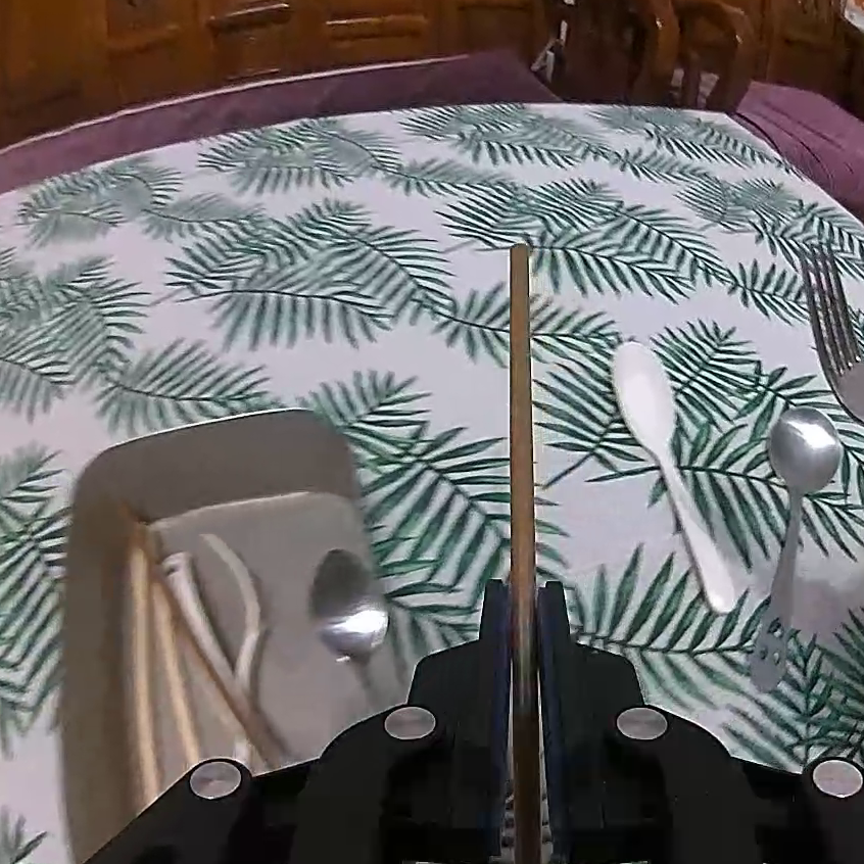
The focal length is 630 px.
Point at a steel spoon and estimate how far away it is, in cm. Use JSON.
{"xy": [348, 614], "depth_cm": 23.1}
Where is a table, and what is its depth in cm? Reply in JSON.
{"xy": [343, 241], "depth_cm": 42.1}
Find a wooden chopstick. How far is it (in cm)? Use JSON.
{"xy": [519, 404], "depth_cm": 15.7}
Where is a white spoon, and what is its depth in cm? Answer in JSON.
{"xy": [643, 397], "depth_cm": 32.5}
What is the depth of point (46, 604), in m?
0.226
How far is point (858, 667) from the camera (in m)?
0.249
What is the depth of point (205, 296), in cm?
37.5
